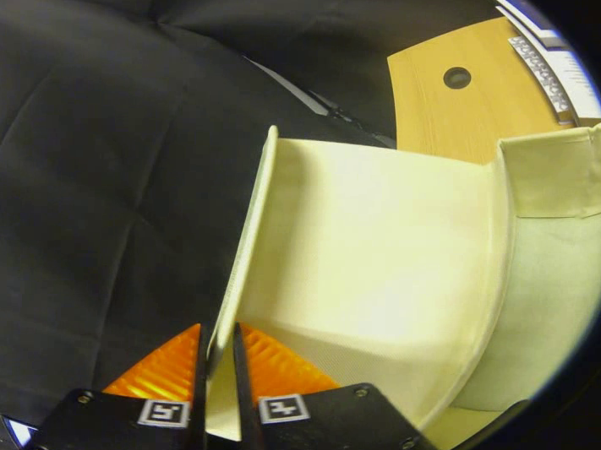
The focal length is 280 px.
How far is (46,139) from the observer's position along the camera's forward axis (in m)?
0.354

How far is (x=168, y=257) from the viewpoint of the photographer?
1.737 ft

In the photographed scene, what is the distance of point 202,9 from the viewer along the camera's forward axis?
1.458 ft

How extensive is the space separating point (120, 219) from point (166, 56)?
0.471 metres

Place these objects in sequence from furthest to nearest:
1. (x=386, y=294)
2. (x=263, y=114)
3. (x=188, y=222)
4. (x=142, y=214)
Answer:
1. (x=263, y=114)
2. (x=188, y=222)
3. (x=142, y=214)
4. (x=386, y=294)

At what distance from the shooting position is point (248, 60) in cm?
62.9

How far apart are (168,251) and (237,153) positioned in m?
0.307

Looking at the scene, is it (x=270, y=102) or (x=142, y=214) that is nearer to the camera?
(x=142, y=214)

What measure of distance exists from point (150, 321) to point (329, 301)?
1.552ft

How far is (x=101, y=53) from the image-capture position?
0.405 meters

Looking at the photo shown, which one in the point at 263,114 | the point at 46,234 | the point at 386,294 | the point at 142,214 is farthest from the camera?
the point at 263,114

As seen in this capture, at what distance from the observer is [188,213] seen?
56.0 centimetres

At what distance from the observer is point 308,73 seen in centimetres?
67.5

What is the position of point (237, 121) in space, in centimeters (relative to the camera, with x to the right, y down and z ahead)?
(-14.0, -28.8, 62.0)

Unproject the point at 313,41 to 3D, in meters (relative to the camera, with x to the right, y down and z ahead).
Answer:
(0.071, -0.499, 0.537)

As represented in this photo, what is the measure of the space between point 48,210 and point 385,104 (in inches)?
35.85

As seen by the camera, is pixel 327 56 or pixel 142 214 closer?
pixel 142 214

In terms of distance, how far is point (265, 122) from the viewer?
665mm

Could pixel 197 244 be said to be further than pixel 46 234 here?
Yes

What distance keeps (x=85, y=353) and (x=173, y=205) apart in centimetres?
41.5

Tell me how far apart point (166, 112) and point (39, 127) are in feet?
0.966

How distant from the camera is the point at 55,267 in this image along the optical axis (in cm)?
36.3

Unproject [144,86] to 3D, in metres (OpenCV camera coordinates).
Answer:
(-0.329, -0.368, 0.480)
